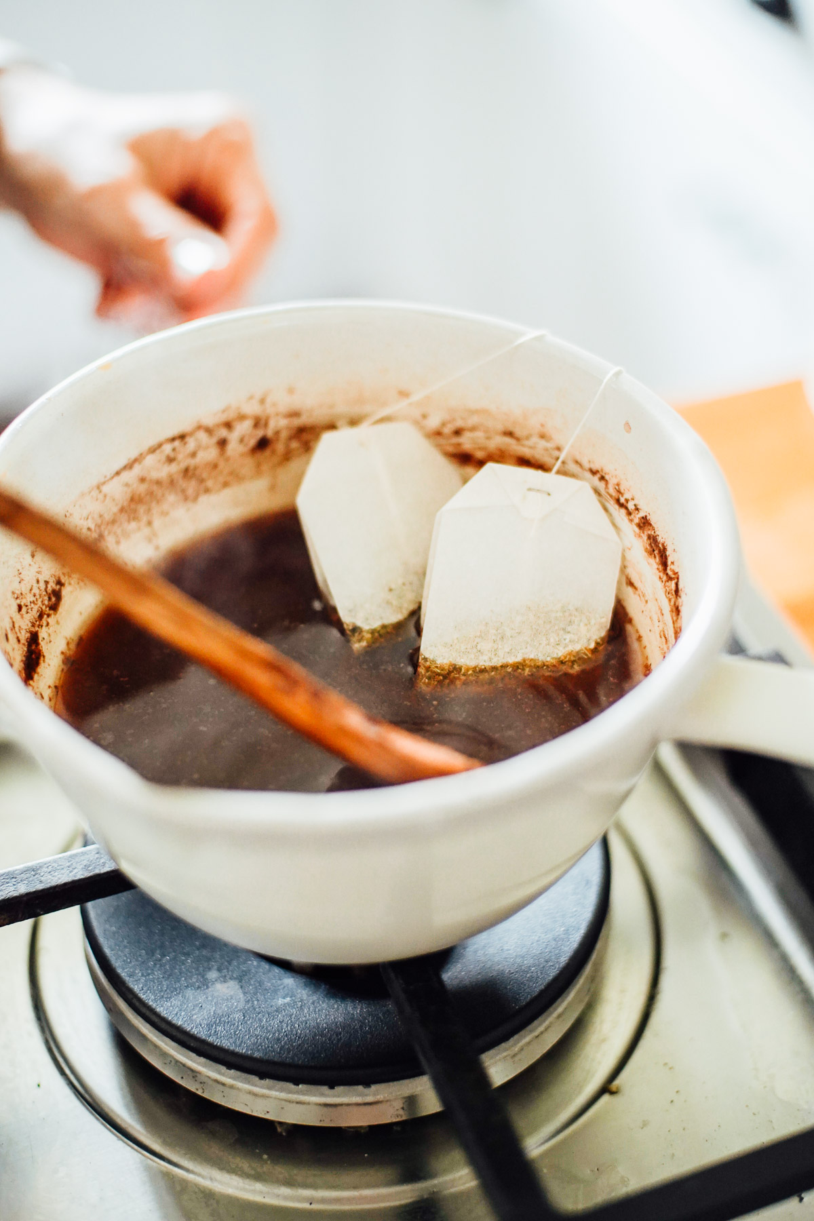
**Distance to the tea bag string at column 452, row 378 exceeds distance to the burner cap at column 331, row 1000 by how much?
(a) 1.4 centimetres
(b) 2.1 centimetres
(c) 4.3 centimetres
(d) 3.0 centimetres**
(c) 4.3 centimetres

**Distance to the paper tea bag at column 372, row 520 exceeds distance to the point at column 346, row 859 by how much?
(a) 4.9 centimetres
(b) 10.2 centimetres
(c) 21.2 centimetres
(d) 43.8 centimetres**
(b) 10.2 centimetres

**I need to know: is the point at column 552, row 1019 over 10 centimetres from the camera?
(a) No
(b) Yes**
(b) Yes

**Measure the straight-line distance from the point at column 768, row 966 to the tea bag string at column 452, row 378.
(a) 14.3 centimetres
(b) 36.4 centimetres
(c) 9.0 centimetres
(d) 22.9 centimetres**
(a) 14.3 centimetres

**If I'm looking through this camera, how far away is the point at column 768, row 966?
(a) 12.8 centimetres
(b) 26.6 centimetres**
(b) 26.6 centimetres

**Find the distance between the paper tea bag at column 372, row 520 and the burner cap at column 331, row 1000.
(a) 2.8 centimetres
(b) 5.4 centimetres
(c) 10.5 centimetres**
(c) 10.5 centimetres

